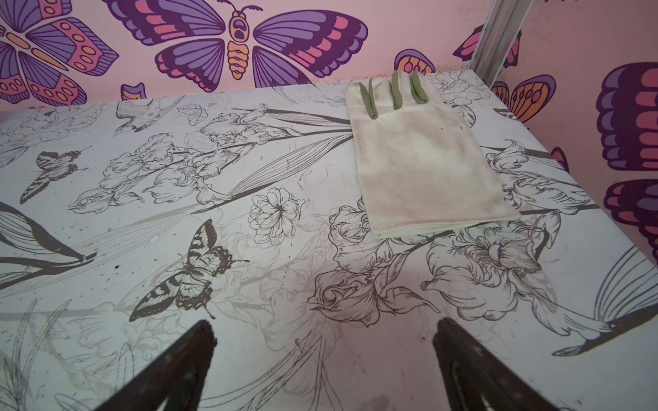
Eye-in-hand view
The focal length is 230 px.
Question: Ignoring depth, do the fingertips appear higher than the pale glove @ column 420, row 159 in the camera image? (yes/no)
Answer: no

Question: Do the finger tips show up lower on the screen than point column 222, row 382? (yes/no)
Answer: no

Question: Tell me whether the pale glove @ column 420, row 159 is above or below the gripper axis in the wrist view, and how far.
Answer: up 1.6 cm

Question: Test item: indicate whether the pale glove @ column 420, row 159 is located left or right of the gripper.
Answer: right

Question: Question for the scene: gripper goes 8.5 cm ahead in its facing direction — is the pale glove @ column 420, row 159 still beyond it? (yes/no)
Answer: yes

